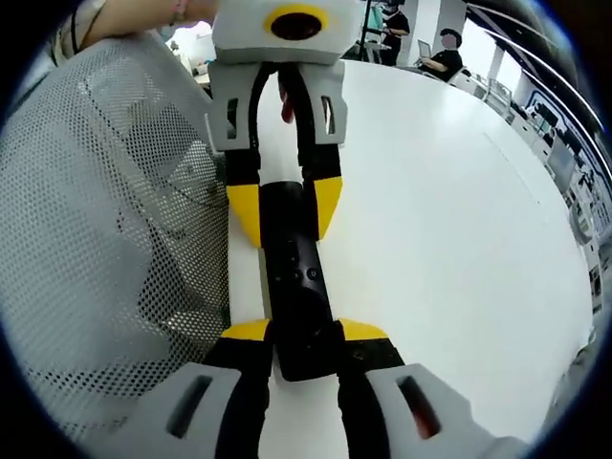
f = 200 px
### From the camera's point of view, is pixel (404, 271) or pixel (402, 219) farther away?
Seen from the camera, of pixel (402, 219) and pixel (404, 271) the further one is pixel (402, 219).

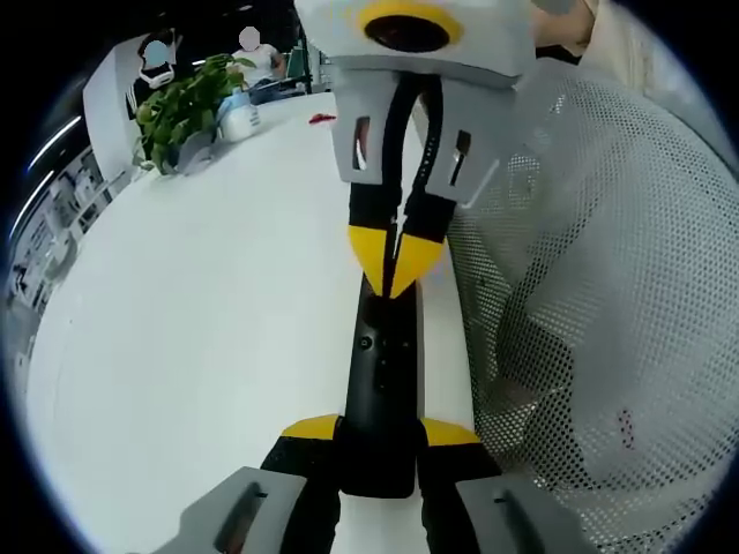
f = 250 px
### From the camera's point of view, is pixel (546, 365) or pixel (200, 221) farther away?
Seen from the camera, of pixel (200, 221) and pixel (546, 365) the further one is pixel (200, 221).

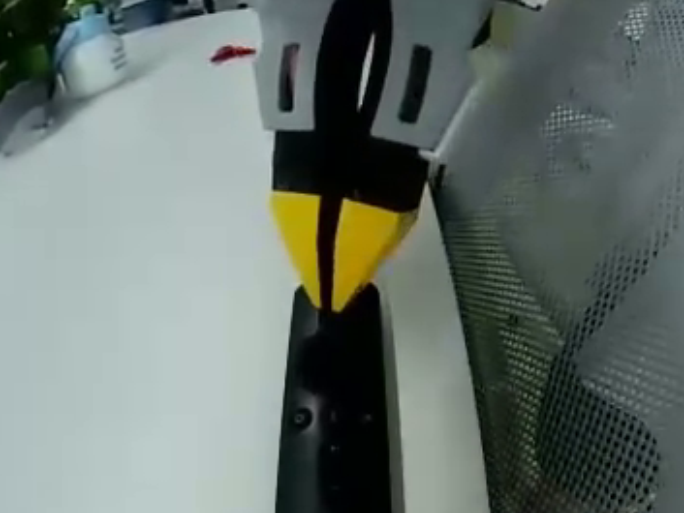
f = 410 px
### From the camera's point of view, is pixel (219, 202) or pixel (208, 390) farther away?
Seen from the camera, of pixel (208, 390) and pixel (219, 202) the further one is pixel (219, 202).

